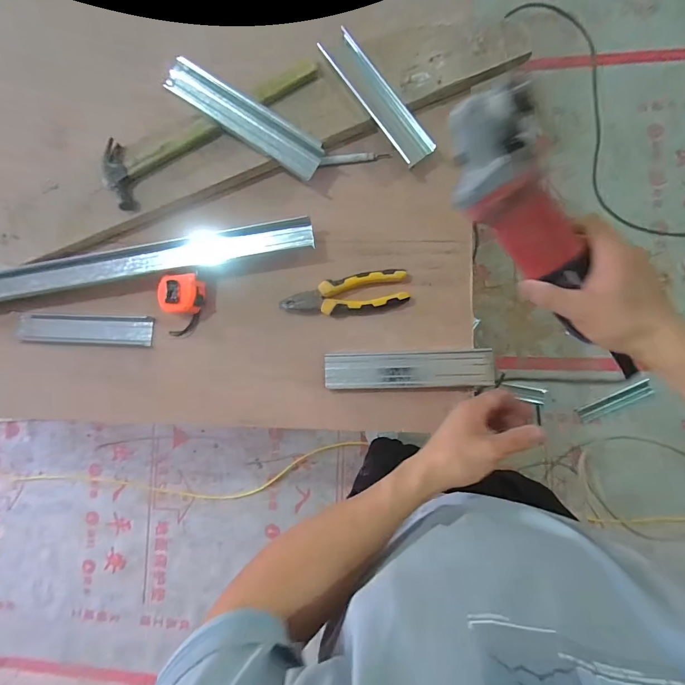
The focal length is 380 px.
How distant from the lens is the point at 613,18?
1.25 metres

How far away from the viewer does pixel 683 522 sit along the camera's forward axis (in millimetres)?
1200

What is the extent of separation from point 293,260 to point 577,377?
40.79 inches

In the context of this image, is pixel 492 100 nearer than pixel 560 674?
No

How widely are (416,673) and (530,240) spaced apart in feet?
1.05

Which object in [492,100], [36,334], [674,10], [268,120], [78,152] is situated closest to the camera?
[492,100]

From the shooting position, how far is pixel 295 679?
22.0 cm

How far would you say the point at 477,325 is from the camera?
1275mm

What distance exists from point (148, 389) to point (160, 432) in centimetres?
86.4

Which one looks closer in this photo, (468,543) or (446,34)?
(468,543)

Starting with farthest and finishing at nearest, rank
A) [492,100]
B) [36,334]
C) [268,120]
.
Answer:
[36,334] → [268,120] → [492,100]

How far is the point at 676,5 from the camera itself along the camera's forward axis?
46.20 inches

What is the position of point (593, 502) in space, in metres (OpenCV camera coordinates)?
(0.792, 0.506, 1.189)

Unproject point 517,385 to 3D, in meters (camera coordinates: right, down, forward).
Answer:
(0.565, 0.137, 1.215)

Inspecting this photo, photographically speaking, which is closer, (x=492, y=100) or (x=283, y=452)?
(x=492, y=100)

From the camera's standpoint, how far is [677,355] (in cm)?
30.5

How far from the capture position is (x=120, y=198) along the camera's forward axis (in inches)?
23.30

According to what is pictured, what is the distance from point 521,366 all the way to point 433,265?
0.87m

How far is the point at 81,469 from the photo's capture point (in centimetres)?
138.7

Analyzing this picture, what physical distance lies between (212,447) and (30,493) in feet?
2.31

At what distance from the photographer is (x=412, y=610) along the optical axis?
0.24 meters

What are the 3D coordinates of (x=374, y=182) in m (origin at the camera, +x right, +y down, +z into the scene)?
(0.049, -0.250, 0.587)

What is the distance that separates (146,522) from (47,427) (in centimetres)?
49.9
